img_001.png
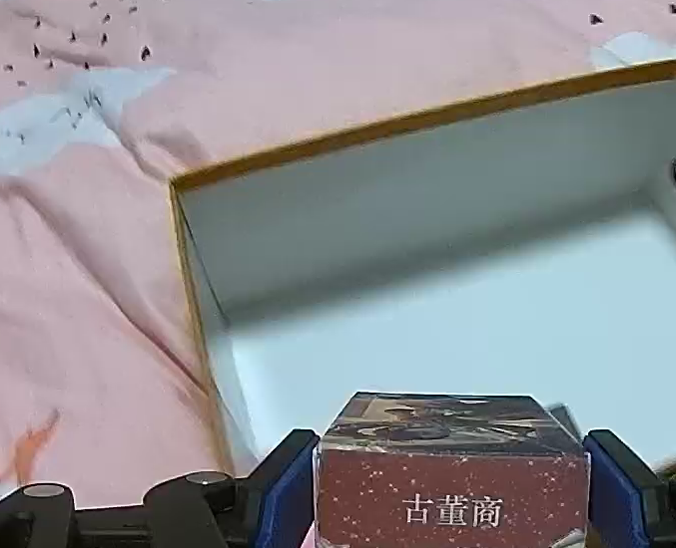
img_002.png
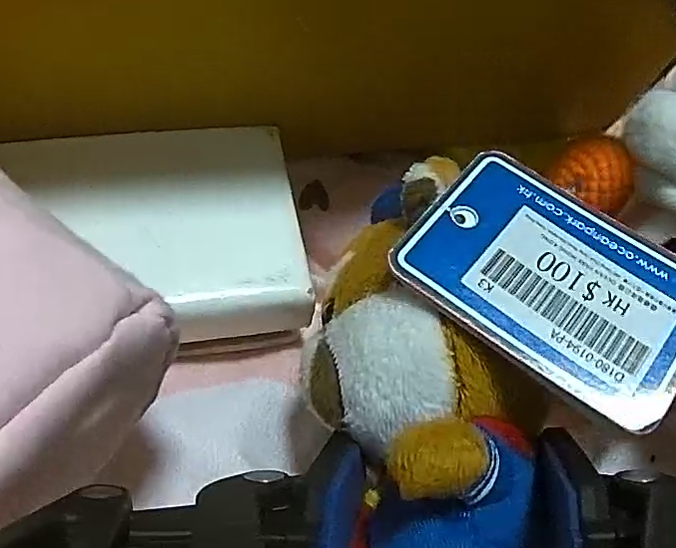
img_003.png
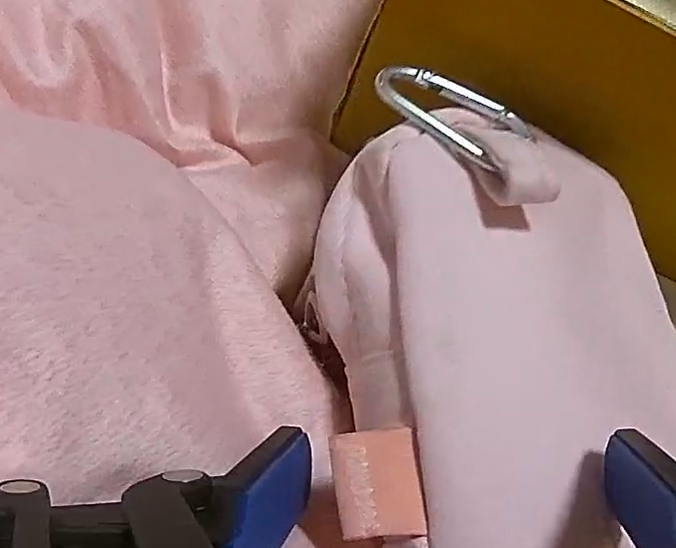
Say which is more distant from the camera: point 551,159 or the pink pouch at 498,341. point 551,159
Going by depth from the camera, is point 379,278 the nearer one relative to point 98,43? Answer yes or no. yes
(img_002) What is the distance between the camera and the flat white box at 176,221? ~190 mm
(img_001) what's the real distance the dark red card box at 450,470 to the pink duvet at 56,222 ~375 mm
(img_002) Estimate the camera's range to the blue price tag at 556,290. ~122 mm
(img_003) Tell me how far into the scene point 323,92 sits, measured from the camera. ~235 mm
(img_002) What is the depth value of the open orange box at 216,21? ~165 mm
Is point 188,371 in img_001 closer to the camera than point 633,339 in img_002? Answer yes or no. no
